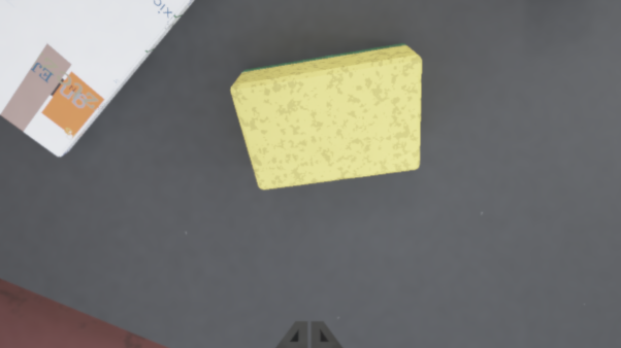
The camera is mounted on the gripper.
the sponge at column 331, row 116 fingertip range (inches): 4.7
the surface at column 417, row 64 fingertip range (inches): 5.4
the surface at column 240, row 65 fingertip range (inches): 6.4
